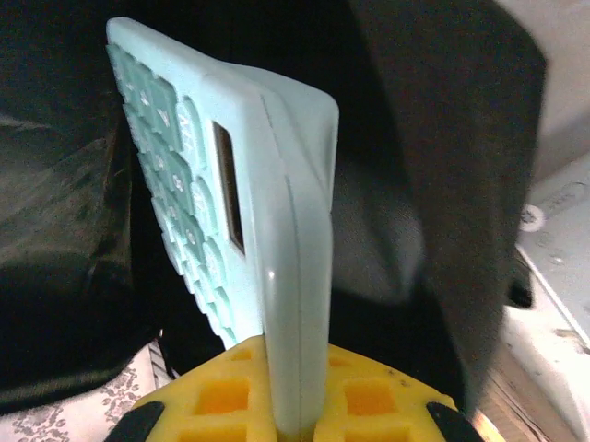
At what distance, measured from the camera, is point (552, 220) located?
18.5cm

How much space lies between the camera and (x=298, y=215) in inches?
1.93

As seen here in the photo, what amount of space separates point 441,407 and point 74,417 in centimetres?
80.1

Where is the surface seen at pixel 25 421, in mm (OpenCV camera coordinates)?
(-450, 328, 599)

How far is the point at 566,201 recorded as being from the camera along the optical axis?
0.590 feet

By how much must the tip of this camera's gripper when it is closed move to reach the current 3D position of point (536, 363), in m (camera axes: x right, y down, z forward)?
(0.154, 0.054, 0.137)

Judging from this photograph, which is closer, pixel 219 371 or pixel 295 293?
pixel 295 293

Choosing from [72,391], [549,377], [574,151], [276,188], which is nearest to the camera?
[276,188]

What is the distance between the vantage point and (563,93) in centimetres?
19.7

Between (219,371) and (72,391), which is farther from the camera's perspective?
(72,391)

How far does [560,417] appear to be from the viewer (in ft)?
0.733

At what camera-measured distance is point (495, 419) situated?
233mm

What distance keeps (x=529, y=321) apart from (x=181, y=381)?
0.236 metres

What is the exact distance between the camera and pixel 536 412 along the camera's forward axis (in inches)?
8.62

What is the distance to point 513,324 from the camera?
0.236 m

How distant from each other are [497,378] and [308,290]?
23.3 centimetres

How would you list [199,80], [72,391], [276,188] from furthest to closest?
1. [72,391]
2. [199,80]
3. [276,188]

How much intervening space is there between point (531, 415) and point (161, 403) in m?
0.240

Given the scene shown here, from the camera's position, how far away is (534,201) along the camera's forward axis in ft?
0.621

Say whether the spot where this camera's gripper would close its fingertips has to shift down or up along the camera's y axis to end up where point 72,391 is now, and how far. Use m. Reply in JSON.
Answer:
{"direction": "down", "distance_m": 0.039}

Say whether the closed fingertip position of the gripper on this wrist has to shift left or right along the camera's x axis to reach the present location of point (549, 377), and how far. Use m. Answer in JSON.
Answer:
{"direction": "right", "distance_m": 0.160}

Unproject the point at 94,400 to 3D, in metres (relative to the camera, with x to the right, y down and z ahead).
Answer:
(-0.383, 0.335, 0.685)

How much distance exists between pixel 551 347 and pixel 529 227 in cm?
8.7

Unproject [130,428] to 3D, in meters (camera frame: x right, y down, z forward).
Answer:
(-0.026, 0.032, 0.056)

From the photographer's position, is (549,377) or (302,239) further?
(549,377)

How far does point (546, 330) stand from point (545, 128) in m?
0.123

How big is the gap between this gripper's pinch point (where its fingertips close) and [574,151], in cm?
20.1
